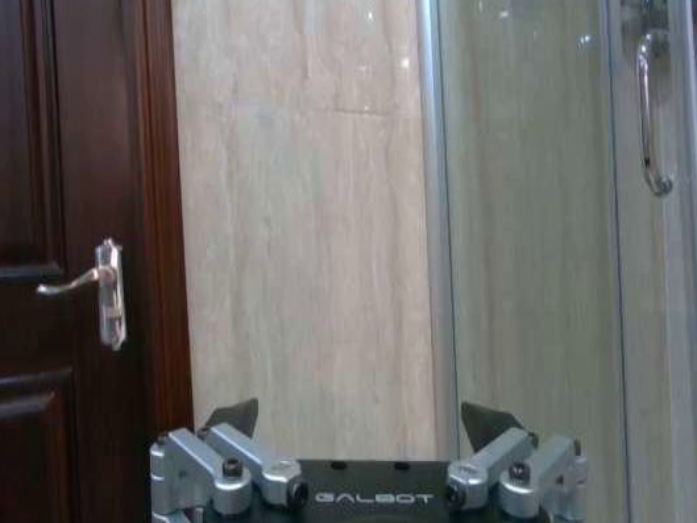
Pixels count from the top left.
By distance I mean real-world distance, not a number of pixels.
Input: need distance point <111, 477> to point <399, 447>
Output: ~20.9 in
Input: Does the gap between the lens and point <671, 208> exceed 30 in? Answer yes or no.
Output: no
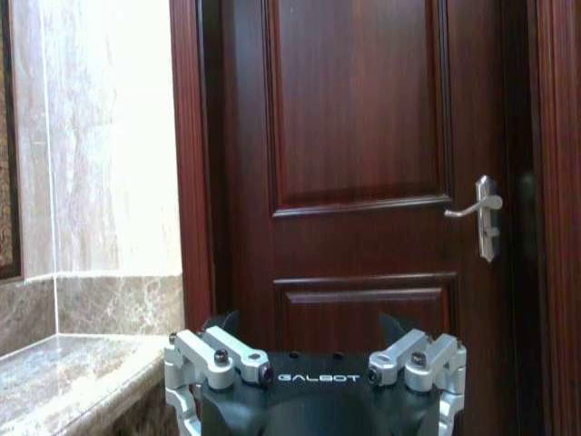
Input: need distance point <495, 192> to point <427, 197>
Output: ~5.5 in
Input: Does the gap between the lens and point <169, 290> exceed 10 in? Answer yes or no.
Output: yes
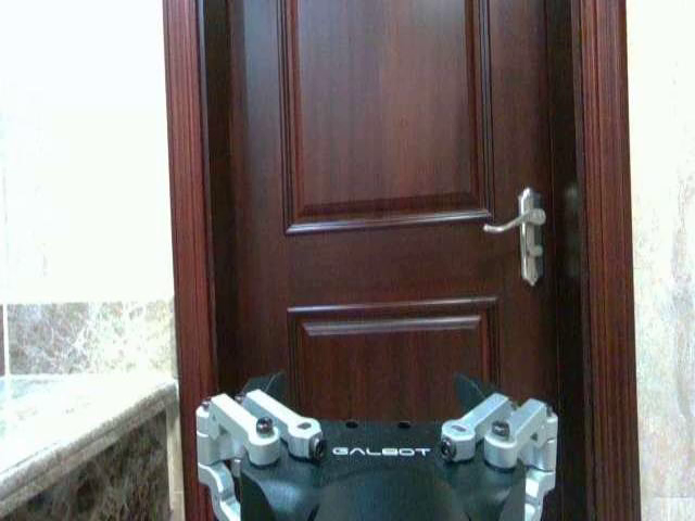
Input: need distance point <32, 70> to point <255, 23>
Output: ~18.2 in
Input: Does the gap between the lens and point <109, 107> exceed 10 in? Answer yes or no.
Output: yes
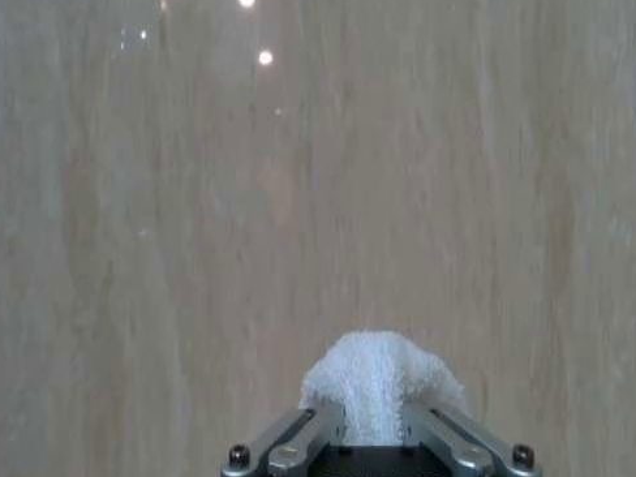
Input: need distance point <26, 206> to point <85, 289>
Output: ~2.0 in
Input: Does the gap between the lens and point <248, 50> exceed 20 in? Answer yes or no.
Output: no
